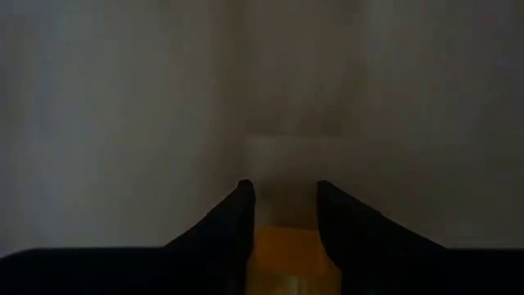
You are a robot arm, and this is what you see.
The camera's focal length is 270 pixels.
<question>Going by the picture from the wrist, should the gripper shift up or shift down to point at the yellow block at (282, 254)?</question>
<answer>down</answer>
